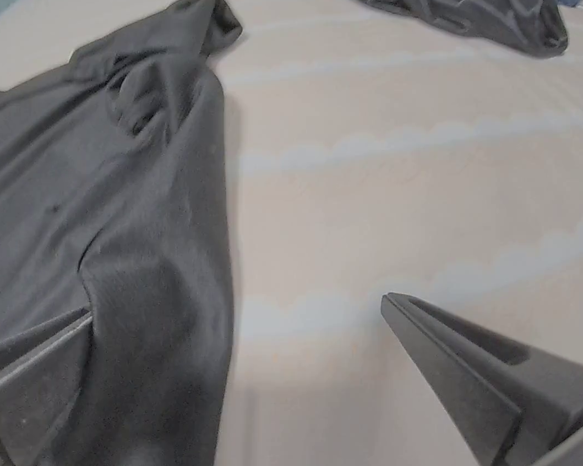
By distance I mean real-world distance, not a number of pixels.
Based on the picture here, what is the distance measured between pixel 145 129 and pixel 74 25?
0.35 metres

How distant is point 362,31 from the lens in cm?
19.9

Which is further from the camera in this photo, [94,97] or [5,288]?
[94,97]

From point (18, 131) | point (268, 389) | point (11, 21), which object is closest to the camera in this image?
point (268, 389)

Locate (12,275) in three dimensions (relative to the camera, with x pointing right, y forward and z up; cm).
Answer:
(-14.1, 10.8, -3.2)

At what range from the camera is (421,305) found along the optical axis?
0.09 m

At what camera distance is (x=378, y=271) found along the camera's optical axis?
0.388 ft

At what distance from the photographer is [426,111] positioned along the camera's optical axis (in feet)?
0.51

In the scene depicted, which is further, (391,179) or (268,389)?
(391,179)

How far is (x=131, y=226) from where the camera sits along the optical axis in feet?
0.32

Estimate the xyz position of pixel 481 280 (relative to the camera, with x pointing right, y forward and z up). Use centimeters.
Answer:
(8.0, 11.4, -2.3)

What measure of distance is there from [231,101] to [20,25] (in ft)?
2.19

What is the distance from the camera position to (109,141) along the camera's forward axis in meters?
0.14

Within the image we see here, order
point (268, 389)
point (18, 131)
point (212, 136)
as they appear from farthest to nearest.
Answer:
1. point (18, 131)
2. point (212, 136)
3. point (268, 389)

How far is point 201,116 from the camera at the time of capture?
0.13 meters

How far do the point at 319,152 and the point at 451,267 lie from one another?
82 millimetres

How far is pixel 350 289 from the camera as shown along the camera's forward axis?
4.56 inches

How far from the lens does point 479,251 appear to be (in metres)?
0.12

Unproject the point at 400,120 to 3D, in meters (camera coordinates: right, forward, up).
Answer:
(0.065, 0.153, 0.061)

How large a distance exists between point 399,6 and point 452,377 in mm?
285

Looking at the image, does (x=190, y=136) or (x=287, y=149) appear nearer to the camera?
(x=190, y=136)

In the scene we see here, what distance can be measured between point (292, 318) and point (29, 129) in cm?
23.2

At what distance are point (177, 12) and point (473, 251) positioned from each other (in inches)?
9.47
